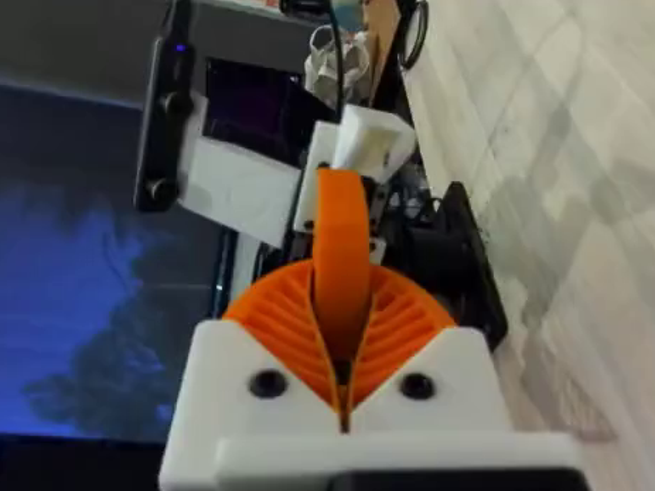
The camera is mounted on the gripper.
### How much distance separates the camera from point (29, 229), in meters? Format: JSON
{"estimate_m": 2.49}

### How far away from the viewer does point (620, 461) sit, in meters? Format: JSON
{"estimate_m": 0.29}

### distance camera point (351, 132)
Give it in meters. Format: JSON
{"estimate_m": 0.29}

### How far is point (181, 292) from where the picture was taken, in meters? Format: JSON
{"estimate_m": 2.46}

